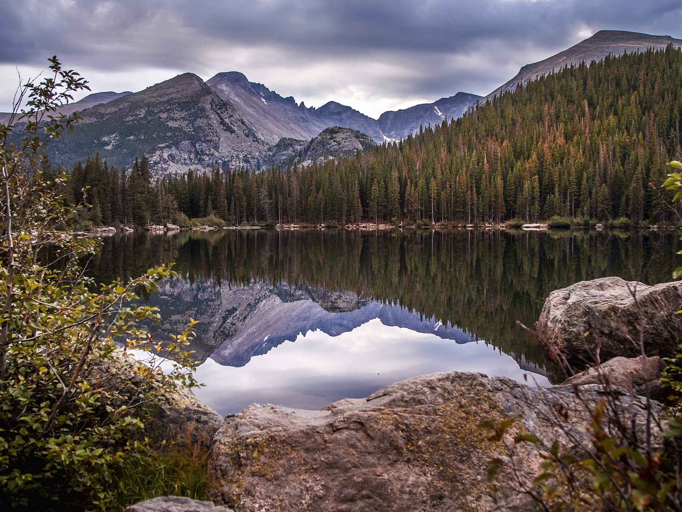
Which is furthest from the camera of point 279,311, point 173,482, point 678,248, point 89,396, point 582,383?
point 678,248

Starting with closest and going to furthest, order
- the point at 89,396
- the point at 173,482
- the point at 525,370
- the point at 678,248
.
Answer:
the point at 89,396 < the point at 173,482 < the point at 525,370 < the point at 678,248

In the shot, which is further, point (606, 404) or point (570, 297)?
point (570, 297)

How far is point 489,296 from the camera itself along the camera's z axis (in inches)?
844

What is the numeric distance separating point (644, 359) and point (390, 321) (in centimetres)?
1739

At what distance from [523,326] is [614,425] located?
65 centimetres

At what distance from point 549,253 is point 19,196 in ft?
134

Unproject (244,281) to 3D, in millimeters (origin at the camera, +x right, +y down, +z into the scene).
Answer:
(-6134, 1649, 30503)

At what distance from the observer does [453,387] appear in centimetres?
557

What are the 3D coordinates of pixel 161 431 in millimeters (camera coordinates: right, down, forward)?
(-2110, 2061, 5576)

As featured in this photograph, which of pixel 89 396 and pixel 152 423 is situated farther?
pixel 152 423

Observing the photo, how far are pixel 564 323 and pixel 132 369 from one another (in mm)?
11329

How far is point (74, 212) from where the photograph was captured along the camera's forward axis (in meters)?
7.26

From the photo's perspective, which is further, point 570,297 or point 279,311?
point 279,311

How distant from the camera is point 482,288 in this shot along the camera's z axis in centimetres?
2350

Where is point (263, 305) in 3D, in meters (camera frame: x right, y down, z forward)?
(-3.81, 2.42, 23.59)

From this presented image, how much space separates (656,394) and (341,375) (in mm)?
6833

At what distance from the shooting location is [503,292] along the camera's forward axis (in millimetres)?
22178

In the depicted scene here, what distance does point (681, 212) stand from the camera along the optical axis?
340 cm

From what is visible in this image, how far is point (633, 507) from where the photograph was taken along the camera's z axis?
254 cm

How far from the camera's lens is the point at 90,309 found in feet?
15.2

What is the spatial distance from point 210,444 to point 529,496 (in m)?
3.57

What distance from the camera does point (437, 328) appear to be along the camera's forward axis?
17.3m
